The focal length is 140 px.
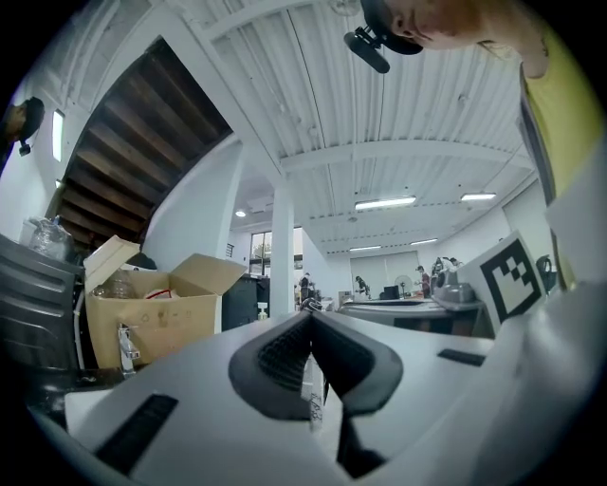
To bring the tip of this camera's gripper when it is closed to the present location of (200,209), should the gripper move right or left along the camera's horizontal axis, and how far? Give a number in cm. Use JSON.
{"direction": "left", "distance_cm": 99.2}

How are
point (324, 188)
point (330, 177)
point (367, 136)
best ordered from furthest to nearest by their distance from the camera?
1. point (324, 188)
2. point (330, 177)
3. point (367, 136)

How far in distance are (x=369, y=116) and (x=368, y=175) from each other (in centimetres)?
102.1

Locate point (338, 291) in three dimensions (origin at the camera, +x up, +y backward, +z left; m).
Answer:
(-2.001, -5.491, -1.327)

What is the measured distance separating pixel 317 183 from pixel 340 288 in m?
4.411

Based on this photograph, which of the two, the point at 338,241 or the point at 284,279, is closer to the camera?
the point at 284,279

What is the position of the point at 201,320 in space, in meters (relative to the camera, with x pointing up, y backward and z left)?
(-0.351, -0.512, 0.463)

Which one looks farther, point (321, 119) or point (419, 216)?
point (419, 216)

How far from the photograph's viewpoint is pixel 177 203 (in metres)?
1.374

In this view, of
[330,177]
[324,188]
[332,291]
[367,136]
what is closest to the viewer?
[367,136]

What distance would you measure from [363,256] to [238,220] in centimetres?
652.1

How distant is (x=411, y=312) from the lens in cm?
10.1

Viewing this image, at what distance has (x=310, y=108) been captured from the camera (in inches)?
47.25

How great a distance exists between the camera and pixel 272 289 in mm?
1621

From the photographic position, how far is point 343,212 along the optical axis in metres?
3.299

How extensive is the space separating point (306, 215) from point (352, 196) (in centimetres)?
114.4

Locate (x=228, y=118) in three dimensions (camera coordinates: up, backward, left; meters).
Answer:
(1.178, -1.009, 0.730)

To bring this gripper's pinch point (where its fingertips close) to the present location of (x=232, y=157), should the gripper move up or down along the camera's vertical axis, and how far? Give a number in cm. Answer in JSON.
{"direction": "up", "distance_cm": 96.0}

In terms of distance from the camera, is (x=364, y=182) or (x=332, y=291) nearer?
(x=364, y=182)

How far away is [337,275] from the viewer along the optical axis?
18.498 feet

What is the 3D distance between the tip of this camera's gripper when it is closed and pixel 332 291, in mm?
5857

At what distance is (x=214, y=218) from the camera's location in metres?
1.049

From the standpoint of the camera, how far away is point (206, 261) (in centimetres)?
87.7

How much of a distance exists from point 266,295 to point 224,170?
5.044 feet

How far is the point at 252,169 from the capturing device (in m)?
4.268

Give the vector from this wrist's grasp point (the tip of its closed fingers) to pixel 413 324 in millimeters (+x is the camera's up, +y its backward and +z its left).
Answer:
(-18, 13, -85)

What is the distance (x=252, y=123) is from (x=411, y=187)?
9.530ft
